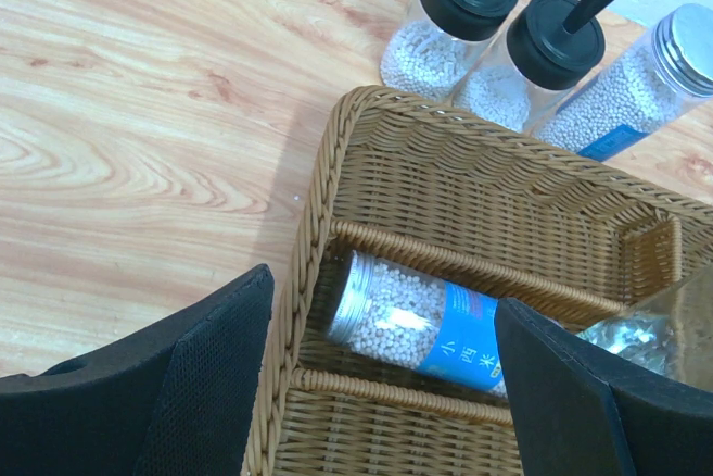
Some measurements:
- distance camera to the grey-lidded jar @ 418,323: 0.27 m.
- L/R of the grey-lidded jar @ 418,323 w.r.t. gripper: Right.
